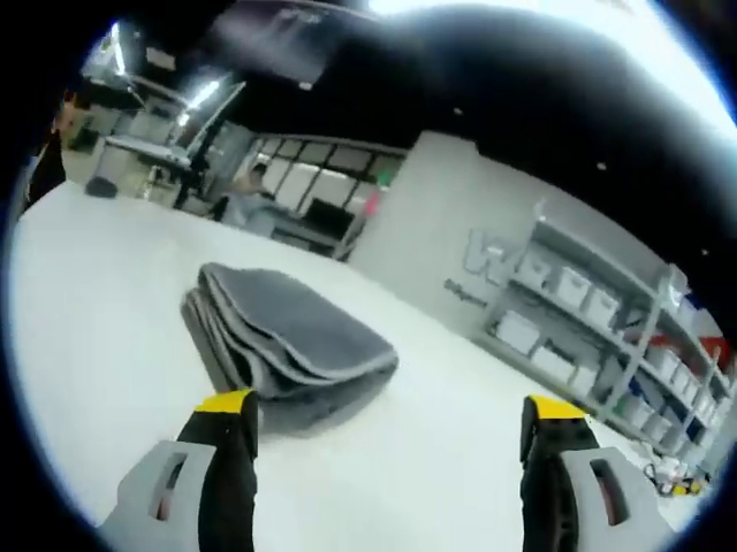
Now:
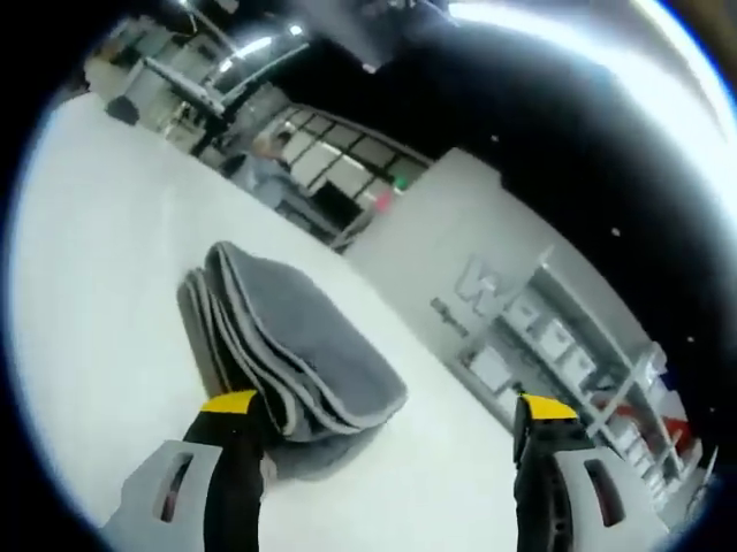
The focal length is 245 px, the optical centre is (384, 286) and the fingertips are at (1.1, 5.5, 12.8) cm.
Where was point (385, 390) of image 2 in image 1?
[365, 350]
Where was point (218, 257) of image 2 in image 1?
[204, 274]
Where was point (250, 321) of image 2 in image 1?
[233, 311]
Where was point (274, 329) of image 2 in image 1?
[253, 314]
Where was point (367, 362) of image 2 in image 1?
[345, 329]
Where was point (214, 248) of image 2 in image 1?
[201, 270]
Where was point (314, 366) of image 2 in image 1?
[282, 333]
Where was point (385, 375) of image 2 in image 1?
[366, 338]
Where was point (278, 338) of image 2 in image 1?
[255, 321]
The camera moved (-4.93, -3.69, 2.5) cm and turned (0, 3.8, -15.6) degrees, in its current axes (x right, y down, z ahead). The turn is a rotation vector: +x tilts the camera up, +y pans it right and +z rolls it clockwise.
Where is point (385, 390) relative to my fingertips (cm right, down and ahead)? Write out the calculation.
Same point in image 1: (365, 350)
Lens distortion: small
With the camera's turn undone = (365, 350) rotated by (0, -3.8, 15.6) degrees = (332, 341)
Shift in x = 332 - 385 = -53 px
Pixels from centre = 332 - 384 = -52 px
Depth = (focal length × move right - pixels from centre × move ahead) / shift = (245 × (-4.93) - (-52) × 2.5) / (-53) = (-1207.85 - (-130)) / (-53) = -1077.85 / (-53) = 20.3 cm
Right of the camera ≈ 0.1 cm
Down from the camera ≈ 9.3 cm
From the fingertips = (right, down, depth) - fingertips = (0.1, 9.3, 20.3) - (1.1, 5.5, 12.8) = (-1.0, 3.8, 7.5) cm
Would the fingertips close on that exact spot? no
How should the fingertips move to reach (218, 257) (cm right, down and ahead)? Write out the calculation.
Same point in image 1: (204, 274)
Lens distortion: too large to triangulate
Depth ≈ 15.8 cm
Right of the camera ≈ -12.9 cm
Down from the camera ≈ -2.3 cm
From the fingertips = (right, down, depth) - fingertips = (-12.9, -2.3, 15.8) - (1.1, 5.5, 12.8) = (-14.0, -7.8, 3.0) cm
Would the fingertips close on that exact spot? no
